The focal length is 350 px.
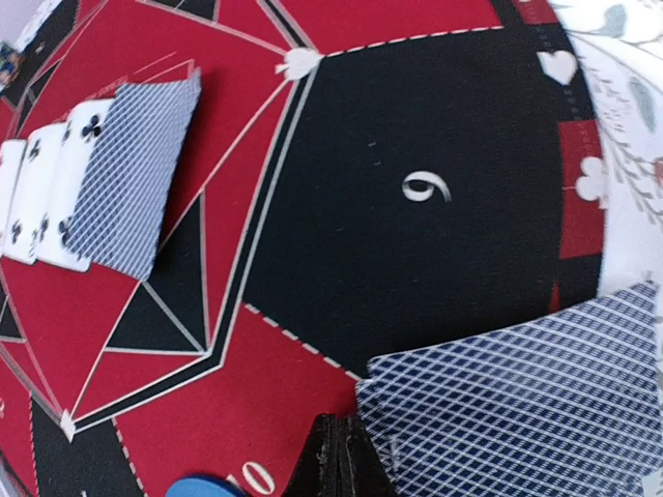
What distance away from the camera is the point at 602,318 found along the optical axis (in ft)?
0.253

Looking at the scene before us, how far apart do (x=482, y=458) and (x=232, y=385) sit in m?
0.080

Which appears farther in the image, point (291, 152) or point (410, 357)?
point (291, 152)

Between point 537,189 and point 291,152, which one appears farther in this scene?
point 291,152

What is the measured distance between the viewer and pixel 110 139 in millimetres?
136

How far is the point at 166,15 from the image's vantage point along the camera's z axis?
0.493 ft

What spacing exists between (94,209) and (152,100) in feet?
0.180

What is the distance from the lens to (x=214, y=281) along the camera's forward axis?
0.114 meters

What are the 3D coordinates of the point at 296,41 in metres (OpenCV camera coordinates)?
(-0.014, -0.079, 0.121)

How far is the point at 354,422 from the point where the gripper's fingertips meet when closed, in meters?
0.013

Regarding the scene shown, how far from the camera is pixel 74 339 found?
0.133 metres

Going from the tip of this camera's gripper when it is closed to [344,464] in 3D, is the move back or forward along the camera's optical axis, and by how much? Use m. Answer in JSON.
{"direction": "back", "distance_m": 0.023}

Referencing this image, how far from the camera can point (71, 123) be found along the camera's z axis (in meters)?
0.146

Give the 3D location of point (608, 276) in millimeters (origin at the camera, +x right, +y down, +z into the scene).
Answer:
(82, 9, 83)

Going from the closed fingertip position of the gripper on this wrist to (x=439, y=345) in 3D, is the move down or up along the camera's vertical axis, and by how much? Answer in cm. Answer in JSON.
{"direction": "up", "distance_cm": 2.5}

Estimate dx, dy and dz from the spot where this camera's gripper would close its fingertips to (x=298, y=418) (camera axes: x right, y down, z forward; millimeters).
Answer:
(-12, 1, 6)

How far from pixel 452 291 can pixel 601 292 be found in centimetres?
4.7

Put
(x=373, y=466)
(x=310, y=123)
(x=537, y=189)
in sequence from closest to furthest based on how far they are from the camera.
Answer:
(x=373, y=466) < (x=537, y=189) < (x=310, y=123)

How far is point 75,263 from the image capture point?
0.441 feet

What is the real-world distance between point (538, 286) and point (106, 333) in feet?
0.531

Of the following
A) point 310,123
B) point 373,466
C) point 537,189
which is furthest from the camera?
point 310,123

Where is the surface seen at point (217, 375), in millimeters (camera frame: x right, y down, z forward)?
(-39, 44, 109)

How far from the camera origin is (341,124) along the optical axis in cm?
11.0

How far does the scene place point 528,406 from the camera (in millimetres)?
77

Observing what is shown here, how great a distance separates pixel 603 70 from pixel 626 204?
0.050 meters

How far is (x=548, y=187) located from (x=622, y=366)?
5.7 centimetres
